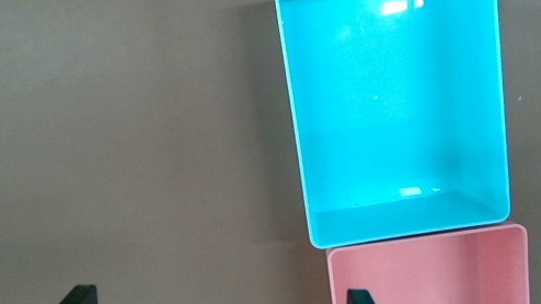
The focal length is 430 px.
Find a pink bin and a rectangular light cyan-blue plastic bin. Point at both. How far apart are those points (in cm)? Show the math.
Pink bin: at (449, 290), depth ≈ 60.8 cm
Rectangular light cyan-blue plastic bin: at (390, 38), depth ≈ 56.4 cm
Gap in the image plane ≈ 36.6 cm
Depth gap = 60.8 - 56.4 = 4.4 cm
Total distance = √(gap in the image plane² + depth gap²) = √(36.6² + 4.4²) = 36.9 cm
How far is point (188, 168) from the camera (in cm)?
59.3
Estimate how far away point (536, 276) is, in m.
0.608
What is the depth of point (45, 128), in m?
0.586
